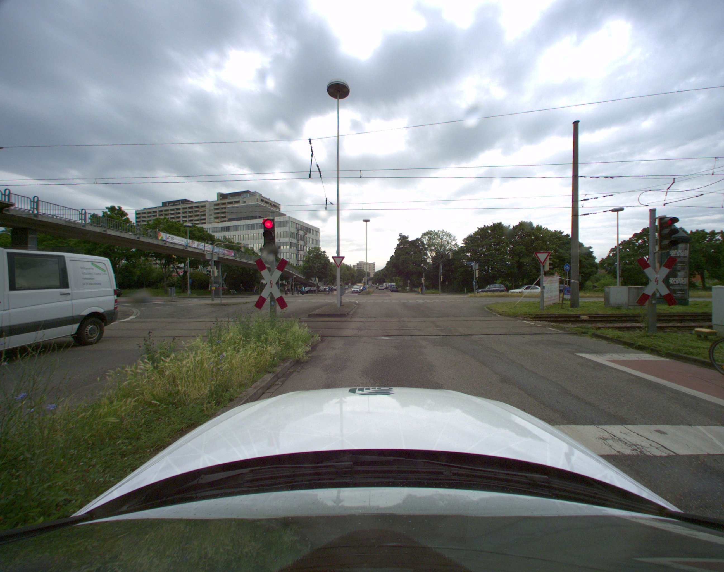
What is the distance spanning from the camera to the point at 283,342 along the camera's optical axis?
5.60 m

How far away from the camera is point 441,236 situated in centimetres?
6611

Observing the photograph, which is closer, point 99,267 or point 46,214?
point 99,267

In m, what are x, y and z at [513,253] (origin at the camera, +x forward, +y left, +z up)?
(51.29, -27.69, 5.85)

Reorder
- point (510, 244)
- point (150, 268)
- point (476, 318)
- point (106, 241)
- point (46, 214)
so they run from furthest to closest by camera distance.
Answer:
point (150, 268)
point (510, 244)
point (106, 241)
point (46, 214)
point (476, 318)

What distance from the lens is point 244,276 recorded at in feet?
191

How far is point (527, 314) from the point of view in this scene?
46.4 ft

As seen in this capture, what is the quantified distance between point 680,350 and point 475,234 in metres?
52.2

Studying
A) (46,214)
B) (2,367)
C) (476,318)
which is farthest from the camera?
(46,214)

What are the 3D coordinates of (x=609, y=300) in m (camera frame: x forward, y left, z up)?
(15.51, -13.90, -0.91)

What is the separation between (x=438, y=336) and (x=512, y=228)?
5442 cm

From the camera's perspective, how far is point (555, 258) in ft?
163

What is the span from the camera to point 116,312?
315 inches

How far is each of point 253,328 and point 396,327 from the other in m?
5.79

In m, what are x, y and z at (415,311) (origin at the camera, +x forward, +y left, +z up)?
(14.78, -2.65, -1.48)

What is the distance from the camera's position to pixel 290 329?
5929 mm

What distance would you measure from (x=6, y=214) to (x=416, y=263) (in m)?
66.3

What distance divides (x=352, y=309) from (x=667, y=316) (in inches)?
647

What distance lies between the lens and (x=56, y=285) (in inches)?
244

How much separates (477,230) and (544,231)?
12315 millimetres

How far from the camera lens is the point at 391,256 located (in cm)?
7005

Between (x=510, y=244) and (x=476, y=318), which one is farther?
(x=510, y=244)
